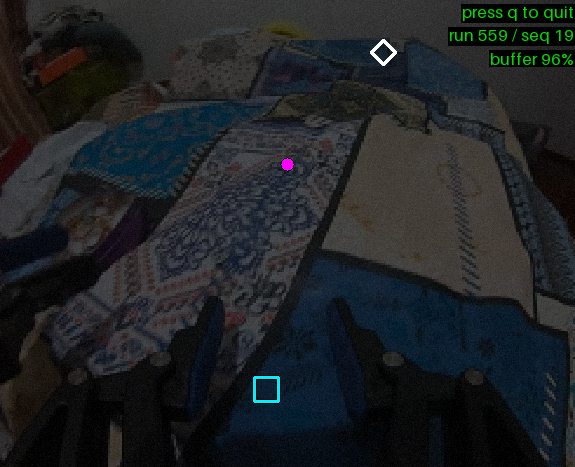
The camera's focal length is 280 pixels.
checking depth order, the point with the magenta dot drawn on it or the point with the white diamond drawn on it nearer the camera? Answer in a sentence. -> It looks like the point with the magenta dot drawn on it is nearer.
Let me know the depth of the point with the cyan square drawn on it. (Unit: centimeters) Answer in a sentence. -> It's 10.3 cm away.
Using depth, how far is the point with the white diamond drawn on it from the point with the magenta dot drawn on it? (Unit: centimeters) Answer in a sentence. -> I'd say 63.4 cm.
